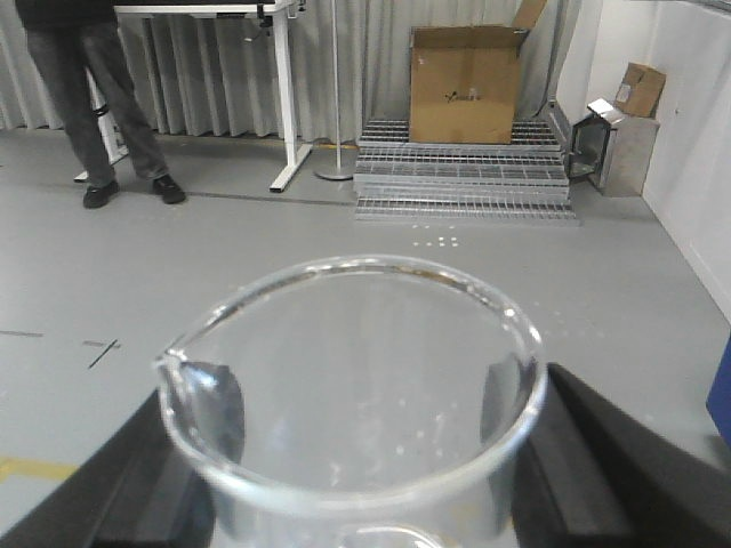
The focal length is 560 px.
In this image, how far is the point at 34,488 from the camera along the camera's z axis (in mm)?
1298

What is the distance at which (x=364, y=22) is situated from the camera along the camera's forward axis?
3040 millimetres

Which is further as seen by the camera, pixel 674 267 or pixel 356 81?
pixel 356 81

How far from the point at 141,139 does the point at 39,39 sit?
0.543 metres

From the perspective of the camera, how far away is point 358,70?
10.273 ft

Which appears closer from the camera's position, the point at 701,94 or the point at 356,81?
the point at 701,94

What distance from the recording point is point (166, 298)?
1972 millimetres

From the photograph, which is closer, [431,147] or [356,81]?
[431,147]

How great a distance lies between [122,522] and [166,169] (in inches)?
111.74

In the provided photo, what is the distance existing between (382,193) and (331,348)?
98.87 inches

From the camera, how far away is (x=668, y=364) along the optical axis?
1.638 metres

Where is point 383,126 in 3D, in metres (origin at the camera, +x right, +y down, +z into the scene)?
(0.099, -0.693, 3.043)

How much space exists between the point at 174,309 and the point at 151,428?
191.3 centimetres

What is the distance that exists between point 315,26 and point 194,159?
99.9 centimetres

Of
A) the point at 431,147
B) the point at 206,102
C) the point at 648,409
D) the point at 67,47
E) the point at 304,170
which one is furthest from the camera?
the point at 206,102

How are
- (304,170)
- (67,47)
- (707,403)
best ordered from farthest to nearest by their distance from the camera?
(304,170)
(67,47)
(707,403)

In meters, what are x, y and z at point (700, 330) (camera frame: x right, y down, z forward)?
(1.052, 0.240, 1.781)

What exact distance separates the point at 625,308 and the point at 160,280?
1629 millimetres

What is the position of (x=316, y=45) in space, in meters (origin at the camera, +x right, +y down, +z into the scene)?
(-0.267, -1.168, 3.154)

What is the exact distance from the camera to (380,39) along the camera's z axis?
123.58 inches

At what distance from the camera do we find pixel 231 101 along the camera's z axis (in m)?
3.341

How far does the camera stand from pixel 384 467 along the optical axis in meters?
0.131

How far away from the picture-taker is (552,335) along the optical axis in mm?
1765
